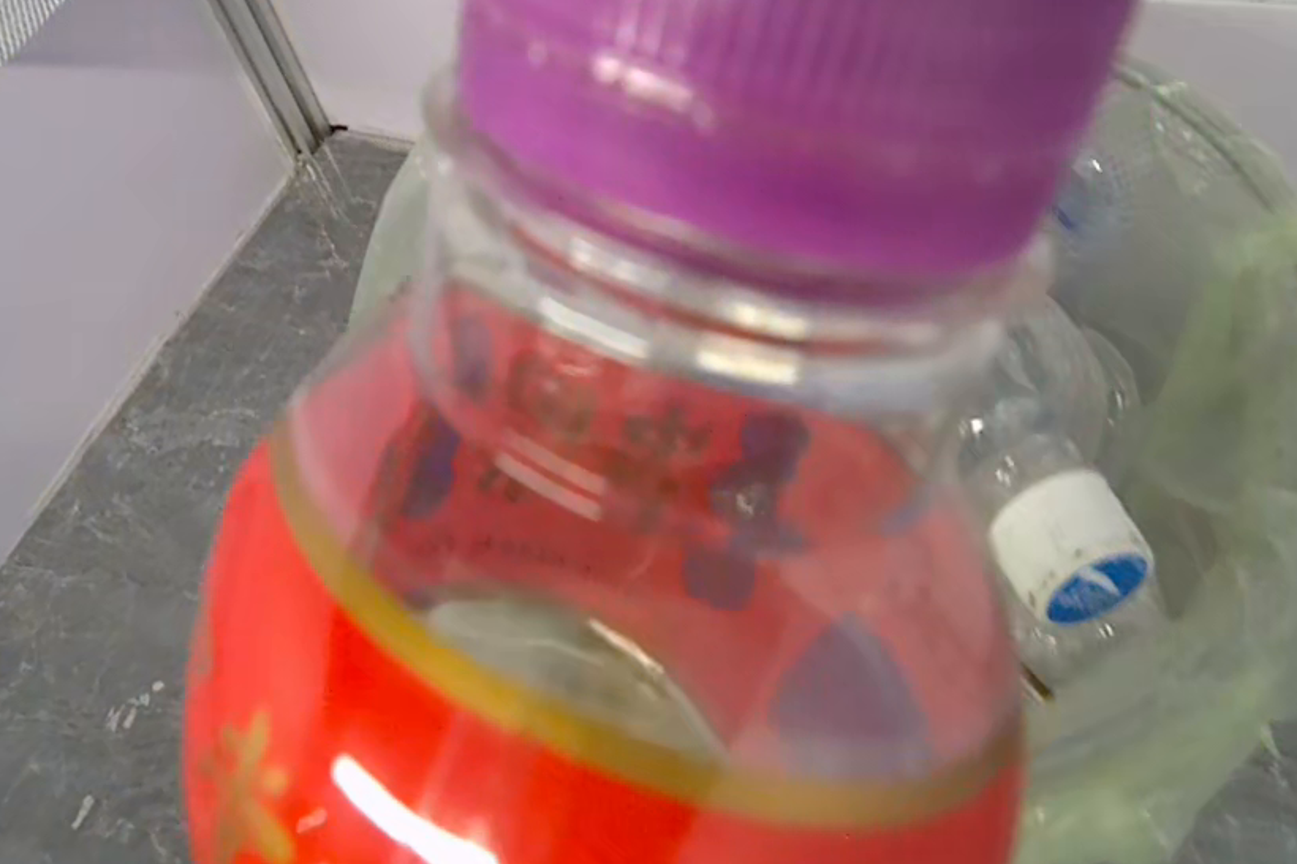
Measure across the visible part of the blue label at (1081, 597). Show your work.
Real size: about 2.5 cm
Edges: (1044, 616), (1148, 564)
Apparent size = sqrt((1148 - 1044)^2 + (616 - 564)^2) = 116 px
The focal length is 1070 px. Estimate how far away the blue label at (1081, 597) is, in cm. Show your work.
Distance from the camera = focal length * real size / apparent size = 1070 * 2.5 / 116 = 23.1 cm
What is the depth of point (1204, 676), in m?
0.217
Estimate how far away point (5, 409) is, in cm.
71.0
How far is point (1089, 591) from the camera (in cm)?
24.6
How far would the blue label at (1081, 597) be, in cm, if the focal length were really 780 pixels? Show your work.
Distance from the camera = focal length * real size / apparent size = 780 * 2.5 / 116 = 16.8 cm
